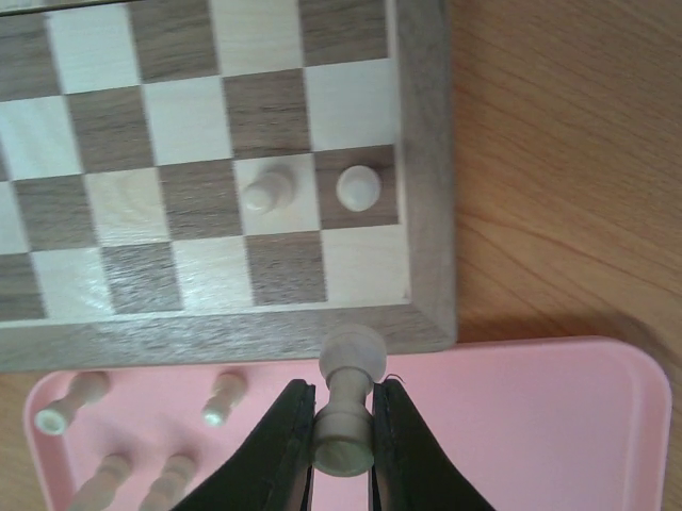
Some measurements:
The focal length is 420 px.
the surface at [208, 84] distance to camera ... 15.3 cm.
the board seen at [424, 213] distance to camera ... 16.0 cm.
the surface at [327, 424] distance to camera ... 7.9 cm.
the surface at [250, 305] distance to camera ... 17.3 cm.
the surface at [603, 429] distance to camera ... 20.2 cm.
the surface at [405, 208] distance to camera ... 16.0 cm.
